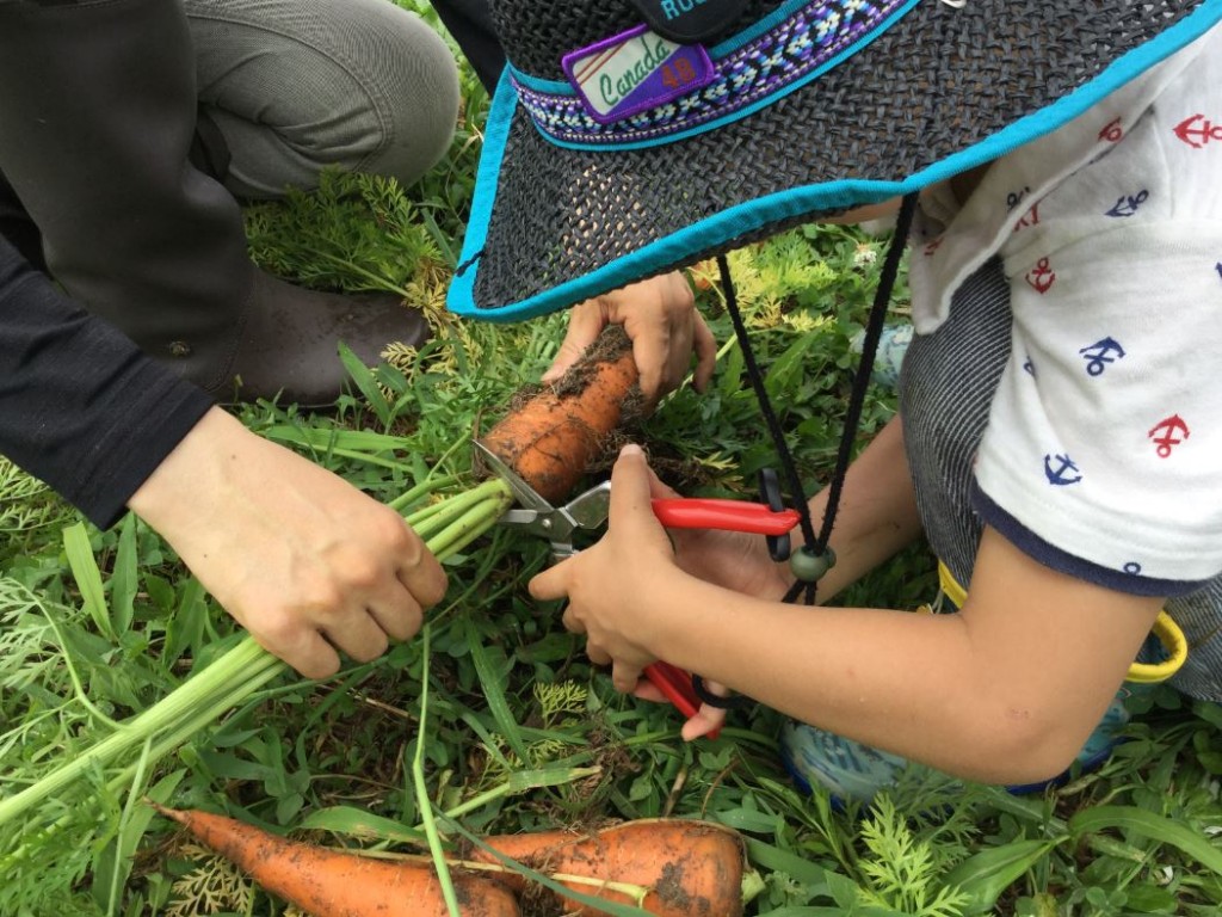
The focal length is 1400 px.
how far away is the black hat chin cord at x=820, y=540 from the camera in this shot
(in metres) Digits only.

0.532

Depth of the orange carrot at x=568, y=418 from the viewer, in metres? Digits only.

0.627

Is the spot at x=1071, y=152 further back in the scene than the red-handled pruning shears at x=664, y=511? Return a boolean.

false

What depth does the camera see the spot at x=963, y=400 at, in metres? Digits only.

0.524

